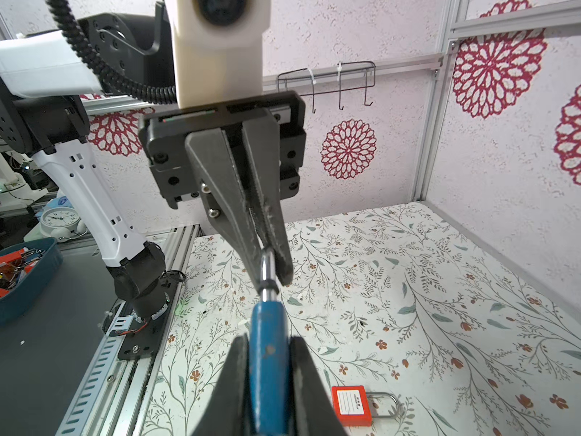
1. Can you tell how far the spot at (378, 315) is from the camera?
About 47.5 centimeters
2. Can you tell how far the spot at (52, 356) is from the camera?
About 42.9 centimeters
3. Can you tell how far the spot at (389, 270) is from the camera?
About 56.5 centimeters
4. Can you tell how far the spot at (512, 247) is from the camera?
About 58.8 centimeters
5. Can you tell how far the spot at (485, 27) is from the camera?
About 54.3 centimeters
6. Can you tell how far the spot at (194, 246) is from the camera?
About 67.9 centimeters
